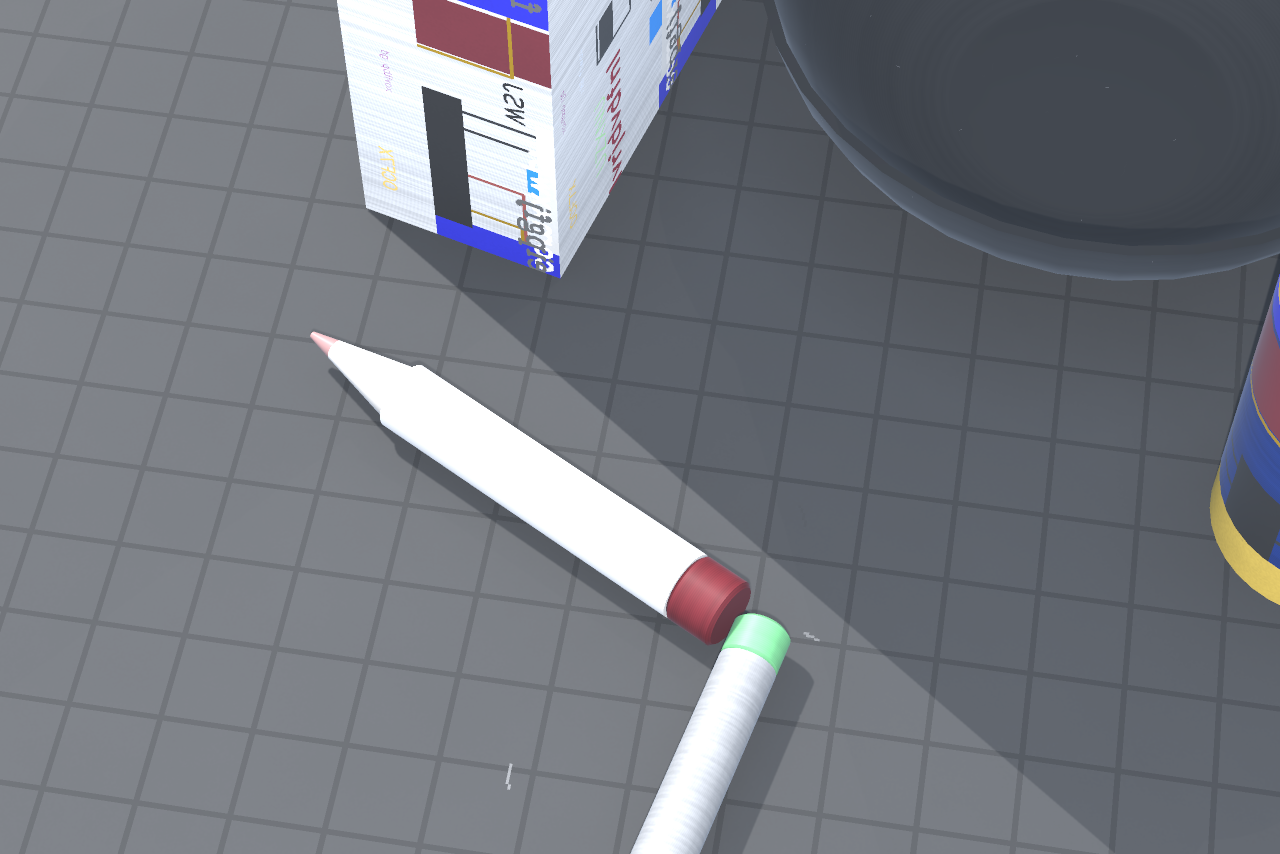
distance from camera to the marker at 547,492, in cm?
69.0 centimeters
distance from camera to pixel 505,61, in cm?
68.1 centimeters
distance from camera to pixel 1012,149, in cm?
76.7 centimeters
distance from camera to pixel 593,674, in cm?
68.1 centimeters
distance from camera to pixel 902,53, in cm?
78.1 centimeters
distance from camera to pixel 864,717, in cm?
67.5 centimeters
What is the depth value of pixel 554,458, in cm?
69.7 centimeters
